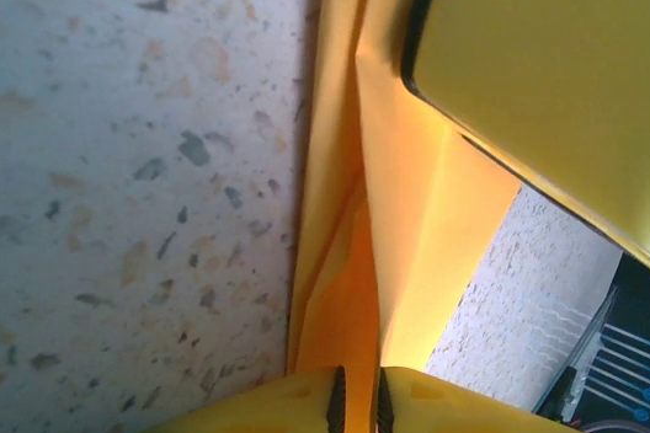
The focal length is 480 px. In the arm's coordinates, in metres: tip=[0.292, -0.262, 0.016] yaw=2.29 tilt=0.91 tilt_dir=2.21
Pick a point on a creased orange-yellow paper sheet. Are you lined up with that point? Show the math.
Creased orange-yellow paper sheet: at (406, 207)
Spot straight below the gripper: (358, 388)
Gap right in the picture ≈ 0.021 m
Gap up in the picture ≈ 0.029 m
Picture right, in the arm's axes = (cos(yaw), sin(yaw)) = (cos(2.29), sin(2.29)) = (-0.659, 0.752)
Picture up, in the arm's axes = (-sin(yaw), cos(yaw)) = (-0.752, -0.659)
Move = gap right * picture right + gap up * picture up = 0.021 * (-0.659, 0.752) + 0.029 * (-0.752, -0.659) = (-0.036, -0.003) m
New position = tip + move = (0.292, -0.262) + (-0.036, -0.003) = (0.256, -0.265) m
Length of the move = sqrt((-0.036)^2 + (-0.003)^2) = 0.036 m
Lined up (within 0.02 m)? 0.036 >= 0.02, so no
